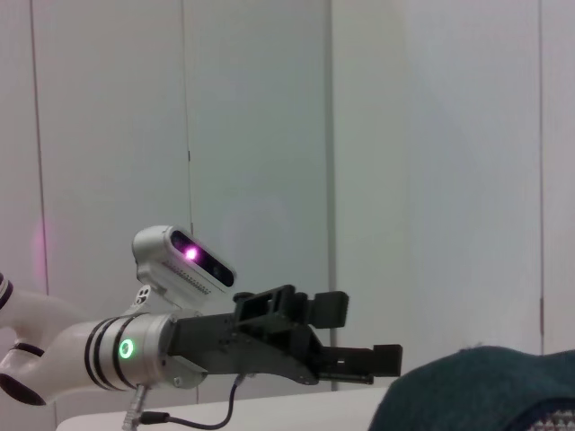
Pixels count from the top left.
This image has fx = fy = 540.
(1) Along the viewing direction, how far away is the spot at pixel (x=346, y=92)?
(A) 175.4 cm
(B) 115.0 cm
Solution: (B) 115.0 cm
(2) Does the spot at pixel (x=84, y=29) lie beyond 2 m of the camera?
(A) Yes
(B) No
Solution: (B) No
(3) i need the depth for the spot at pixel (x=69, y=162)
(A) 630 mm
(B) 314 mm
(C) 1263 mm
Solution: (C) 1263 mm
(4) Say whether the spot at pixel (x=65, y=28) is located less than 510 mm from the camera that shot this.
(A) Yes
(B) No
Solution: (B) No
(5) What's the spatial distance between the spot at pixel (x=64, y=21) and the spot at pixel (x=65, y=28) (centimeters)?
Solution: 1.4 cm
